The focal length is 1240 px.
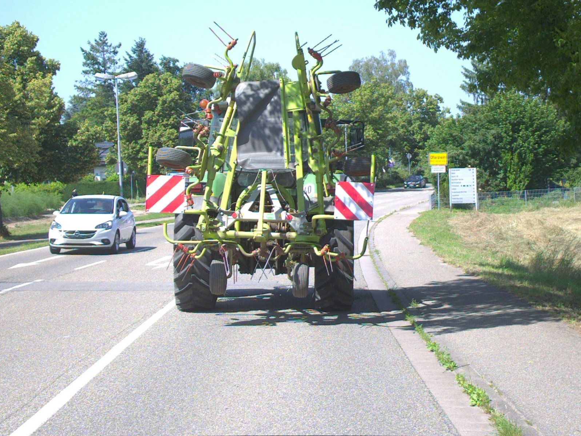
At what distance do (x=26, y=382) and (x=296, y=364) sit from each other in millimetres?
2438

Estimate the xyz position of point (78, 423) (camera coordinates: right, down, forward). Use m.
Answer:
(-1.40, 1.35, 8.27)

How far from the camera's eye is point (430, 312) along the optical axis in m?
15.8

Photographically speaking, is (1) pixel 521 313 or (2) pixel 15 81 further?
(2) pixel 15 81

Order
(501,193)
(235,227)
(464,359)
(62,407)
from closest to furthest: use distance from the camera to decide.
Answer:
(62,407) < (464,359) < (235,227) < (501,193)

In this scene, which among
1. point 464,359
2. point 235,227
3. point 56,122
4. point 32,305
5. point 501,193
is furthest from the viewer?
point 501,193

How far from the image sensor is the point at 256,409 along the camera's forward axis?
886 cm

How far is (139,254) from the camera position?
30433mm

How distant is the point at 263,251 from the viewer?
51.8 ft

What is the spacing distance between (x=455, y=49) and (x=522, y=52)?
112cm

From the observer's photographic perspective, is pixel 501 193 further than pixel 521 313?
Yes

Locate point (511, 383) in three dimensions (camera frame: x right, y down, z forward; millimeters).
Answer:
(1745, 1294, 9824)

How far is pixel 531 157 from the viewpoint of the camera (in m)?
69.0

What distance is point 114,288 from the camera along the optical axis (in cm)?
1976

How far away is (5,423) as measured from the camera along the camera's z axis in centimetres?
830

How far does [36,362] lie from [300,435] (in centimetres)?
415

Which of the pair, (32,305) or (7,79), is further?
(7,79)

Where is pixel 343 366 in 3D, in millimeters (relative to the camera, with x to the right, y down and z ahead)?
(474, 1318, 11093)

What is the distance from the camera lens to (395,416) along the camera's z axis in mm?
8682

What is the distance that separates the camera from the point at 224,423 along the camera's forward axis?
328 inches

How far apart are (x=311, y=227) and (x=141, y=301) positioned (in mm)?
4590

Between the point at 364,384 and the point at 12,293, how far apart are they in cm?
1048

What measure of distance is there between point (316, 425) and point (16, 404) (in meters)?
2.28
